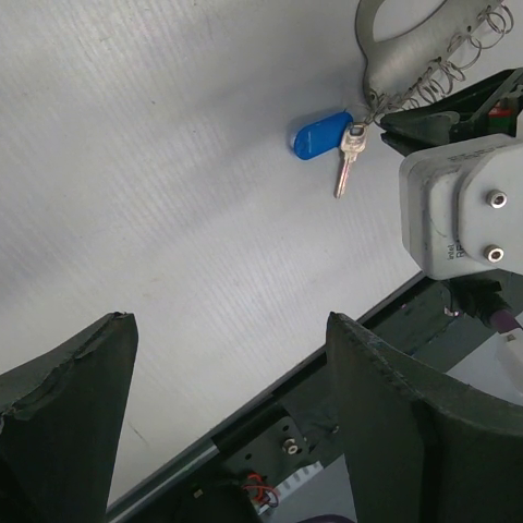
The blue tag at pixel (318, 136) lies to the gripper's right.
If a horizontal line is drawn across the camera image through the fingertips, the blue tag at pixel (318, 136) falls above it.
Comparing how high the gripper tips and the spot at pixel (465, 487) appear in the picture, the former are higher.
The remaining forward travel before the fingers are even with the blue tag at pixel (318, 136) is 6.7 in.
